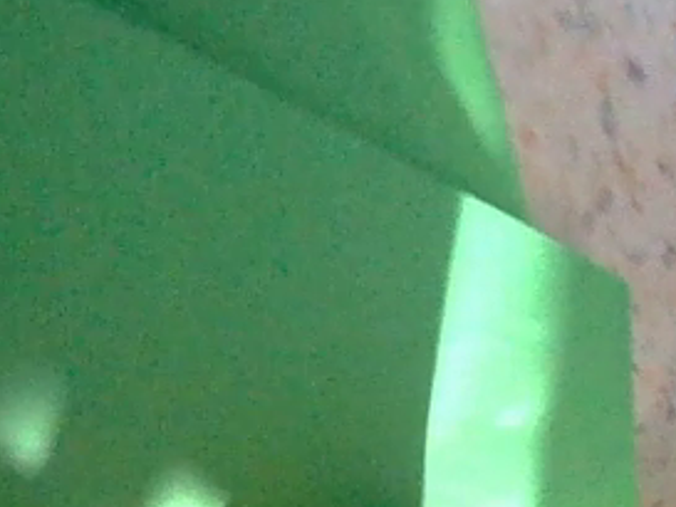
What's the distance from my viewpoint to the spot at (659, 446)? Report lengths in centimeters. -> Its depth is about 12.0cm.
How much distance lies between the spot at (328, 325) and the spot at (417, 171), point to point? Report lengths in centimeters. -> They're about 1.4cm apart.
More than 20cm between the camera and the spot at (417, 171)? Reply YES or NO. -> NO
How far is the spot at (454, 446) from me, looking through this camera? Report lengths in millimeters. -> Maybe 90mm.
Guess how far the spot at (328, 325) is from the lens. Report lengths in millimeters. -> 76mm.
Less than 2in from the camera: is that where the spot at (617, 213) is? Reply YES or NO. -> NO
